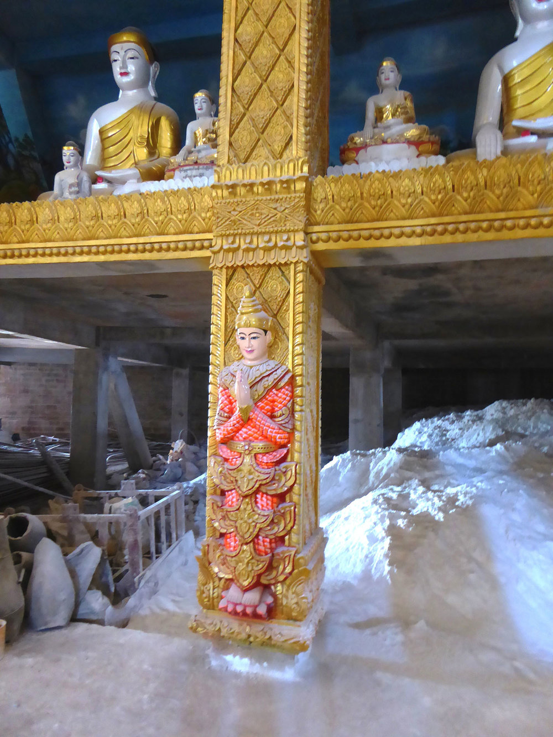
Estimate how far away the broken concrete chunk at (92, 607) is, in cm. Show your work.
Opposite edges: (100, 590), (88, 622)
Actual size ≈ 20.1 cm
Size in the image = √((100 - 88)² + (622 - 590)²) = 34 px
Focal length ≈ 450 px
Distance from the camera = focal length × actual size / size in the image = 450 × 20.1 / 34 = 266.0 cm
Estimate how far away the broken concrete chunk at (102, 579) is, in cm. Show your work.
Opposite edges: (100, 550), (111, 601)
Actual size ≈ 35.6 cm
Size in the image = √((111 - 100)² + (601 - 550)²) = 52 px
Distance from the camera = focal length × actual size / size in the image = 450 × 35.6 / 52 = 308.1 cm
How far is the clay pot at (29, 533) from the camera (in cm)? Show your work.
Opposite edges: (7, 533), (46, 533)
Actual size ≈ 27.1 cm
Size in the image = 46 - 7 = 39 px
Distance from the camera = focal length × actual size / size in the image = 450 × 27.1 / 39 = 312.7 cm
